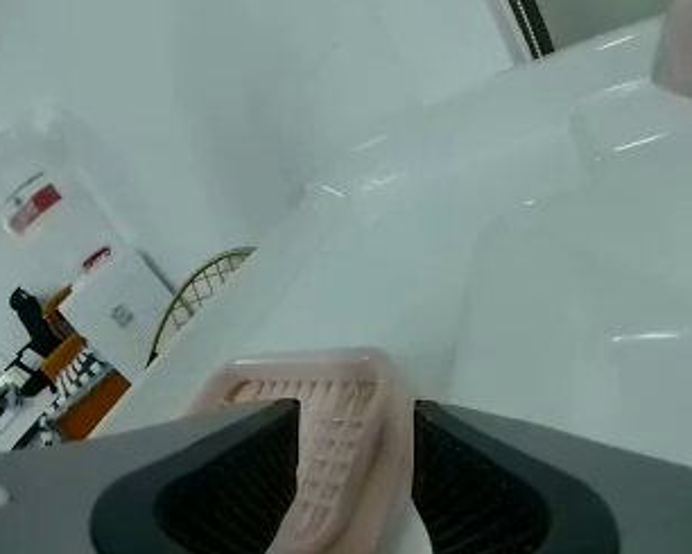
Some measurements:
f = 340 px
How far is the spot at x=369, y=143 from me, looking through this camera?
34.1 centimeters.
How far is the spot at x=123, y=161 from me, looking through this camera?
68.1 centimeters.
How far is the spot at x=277, y=197 from me, looking through this camera?
50.8 centimeters.
How far is the spot at x=152, y=98 from me, looking through this camera?
49.3 centimeters.
How far is the spot at x=267, y=107 from me, looking through this camera?
40.1 centimeters.
How far is the spot at x=292, y=240 from me, looking through this camera?
30.8 centimeters.
